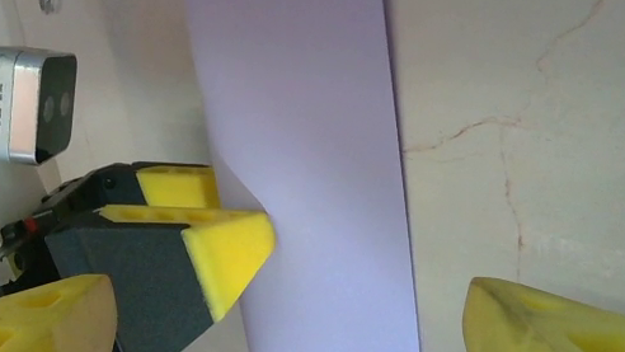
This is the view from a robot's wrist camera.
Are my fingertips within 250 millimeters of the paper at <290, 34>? Yes
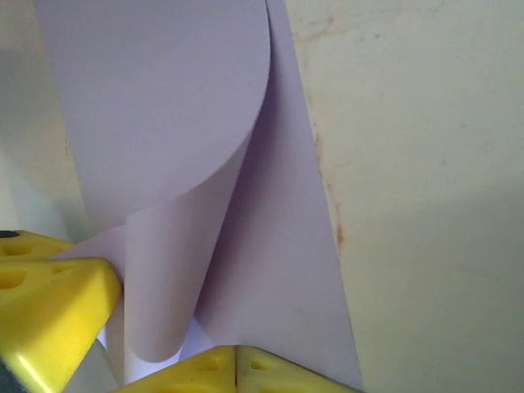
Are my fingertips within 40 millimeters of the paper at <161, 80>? No
